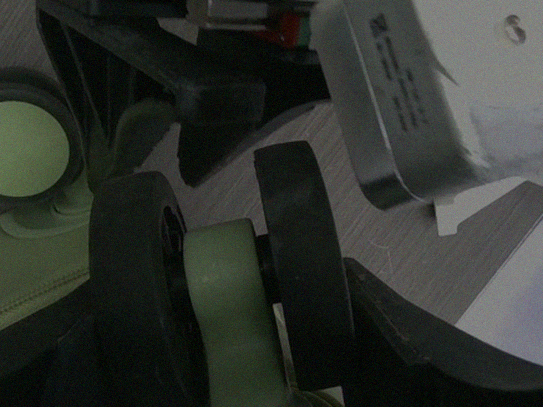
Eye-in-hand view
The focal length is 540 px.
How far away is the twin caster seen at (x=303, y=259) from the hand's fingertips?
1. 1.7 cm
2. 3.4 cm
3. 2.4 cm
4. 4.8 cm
4.
